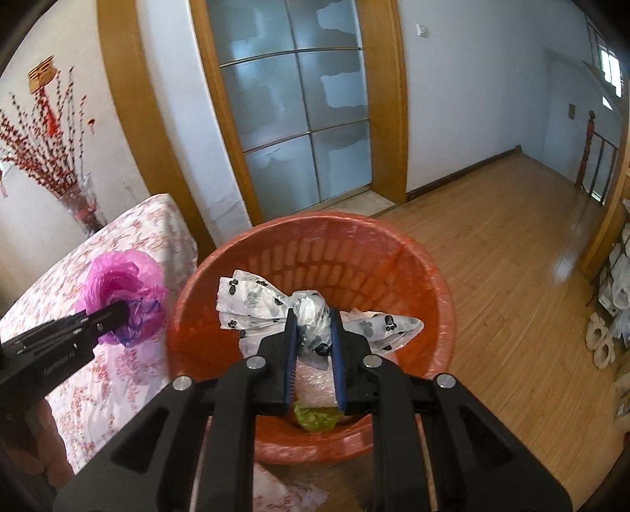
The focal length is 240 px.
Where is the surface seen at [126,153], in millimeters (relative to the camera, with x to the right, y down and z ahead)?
(-700, -390, 644)

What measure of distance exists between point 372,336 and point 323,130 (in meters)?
1.442

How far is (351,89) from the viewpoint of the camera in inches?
48.24

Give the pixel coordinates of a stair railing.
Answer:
[595,158]

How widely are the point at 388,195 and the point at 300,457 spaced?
1.722 m

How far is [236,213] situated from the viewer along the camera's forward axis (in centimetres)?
105.0

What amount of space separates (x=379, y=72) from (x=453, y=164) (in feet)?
3.395

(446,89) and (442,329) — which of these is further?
(446,89)

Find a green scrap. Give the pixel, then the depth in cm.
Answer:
(315, 420), 27.3 cm

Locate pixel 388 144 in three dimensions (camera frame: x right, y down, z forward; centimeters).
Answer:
(47.8, -71.8, 136.5)

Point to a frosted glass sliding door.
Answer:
(295, 118)

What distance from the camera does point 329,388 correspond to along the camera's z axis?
119 mm

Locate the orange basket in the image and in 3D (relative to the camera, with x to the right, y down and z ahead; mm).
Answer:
(394,252), at (92, -6, 264)

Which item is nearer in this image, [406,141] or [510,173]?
[406,141]

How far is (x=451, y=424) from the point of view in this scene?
46 mm

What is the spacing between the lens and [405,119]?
1.175 m

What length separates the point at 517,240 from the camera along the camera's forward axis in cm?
118.1

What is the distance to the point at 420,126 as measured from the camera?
128.3 cm

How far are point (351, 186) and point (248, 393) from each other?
174.3 centimetres

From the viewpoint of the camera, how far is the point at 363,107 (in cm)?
133.7

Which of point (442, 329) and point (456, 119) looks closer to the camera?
point (442, 329)
